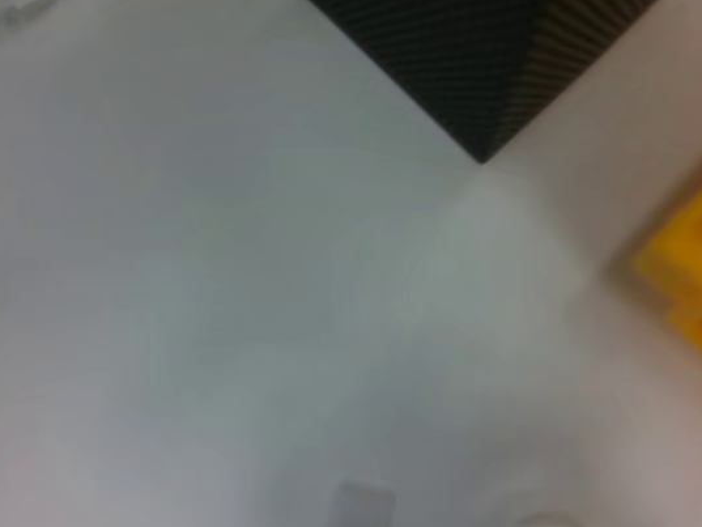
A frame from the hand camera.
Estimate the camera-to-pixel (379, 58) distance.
It's roughly 21.4 cm from the lens.
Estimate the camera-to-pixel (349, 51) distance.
It's roughly 22.2 cm from the lens.
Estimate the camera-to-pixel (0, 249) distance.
It's roughly 21.6 cm from the lens.
